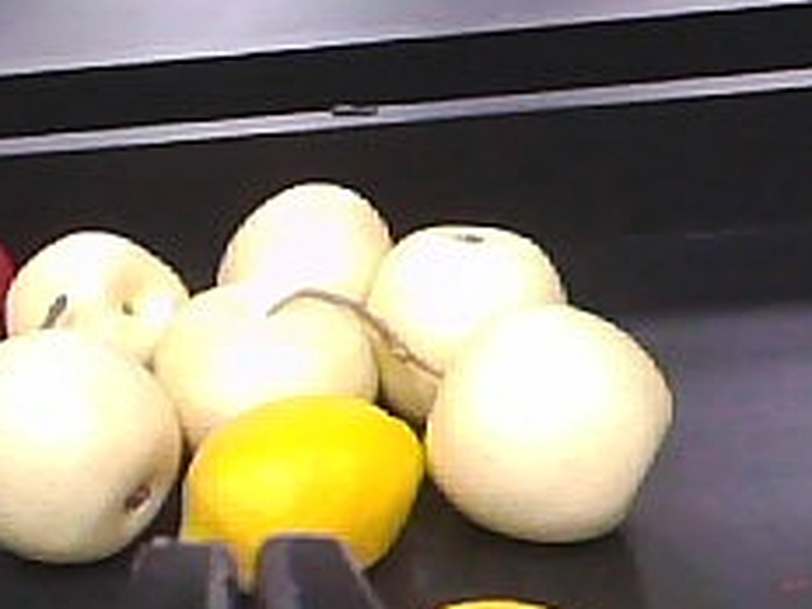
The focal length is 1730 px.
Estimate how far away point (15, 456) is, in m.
0.596
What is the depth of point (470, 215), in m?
0.829
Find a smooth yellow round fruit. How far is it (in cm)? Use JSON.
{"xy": [302, 463], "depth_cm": 57.5}
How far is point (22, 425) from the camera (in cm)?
59.8
